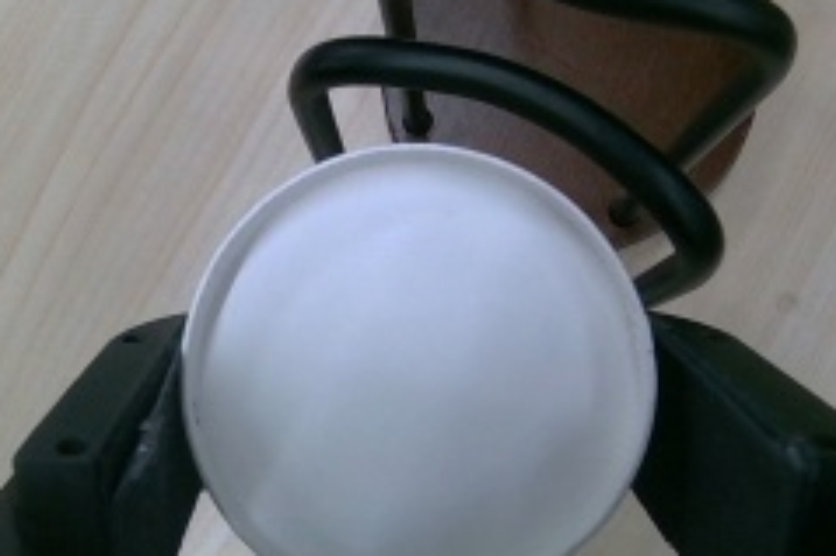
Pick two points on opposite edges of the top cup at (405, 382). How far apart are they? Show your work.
Physical size ≈ 5.2 cm
Edge pixels: (208, 481), (624, 273)
Apparent size = √((624 − 208)² + (481 − 273)²) = 465 px
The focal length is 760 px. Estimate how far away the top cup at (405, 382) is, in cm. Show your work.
Depth = focal length × physical size / apparent size = 760 × 5.2 / 465 = 8.5 cm
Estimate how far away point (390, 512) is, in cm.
8.3
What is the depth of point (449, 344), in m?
0.084
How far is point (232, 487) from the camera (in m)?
0.085
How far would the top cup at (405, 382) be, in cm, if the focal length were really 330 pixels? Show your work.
Depth = focal length × physical size / apparent size = 330 × 5.2 / 465 = 3.7 cm
